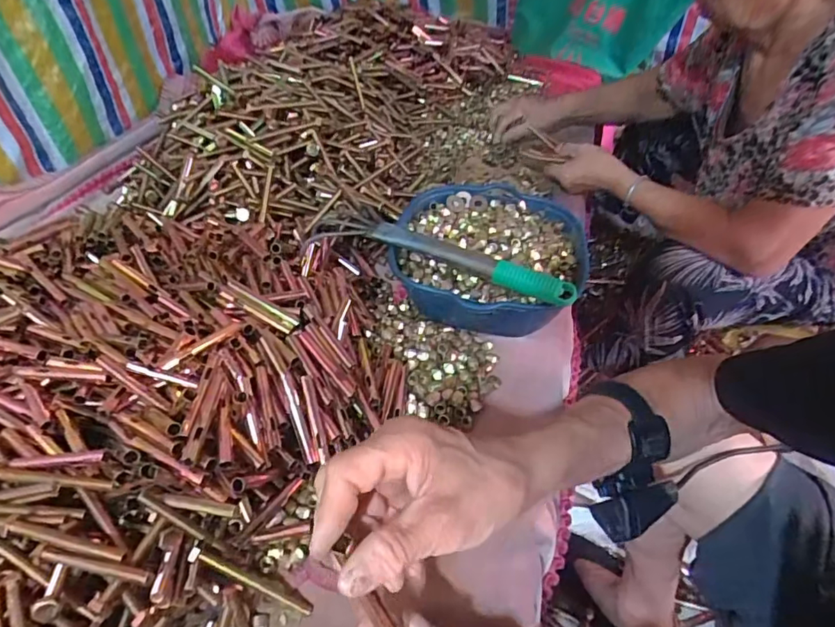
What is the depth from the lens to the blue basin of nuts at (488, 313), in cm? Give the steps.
Edge pixels: (387, 257), (588, 257)
Actual size parallel to the image plane ~ 25.3 cm
Size in pixels = 588 - 387 = 201 px
Focal length ~ 510 px
Depth = focal length * actual size / size in pixels = 510 * 25.3 / 201 = 64.2 cm
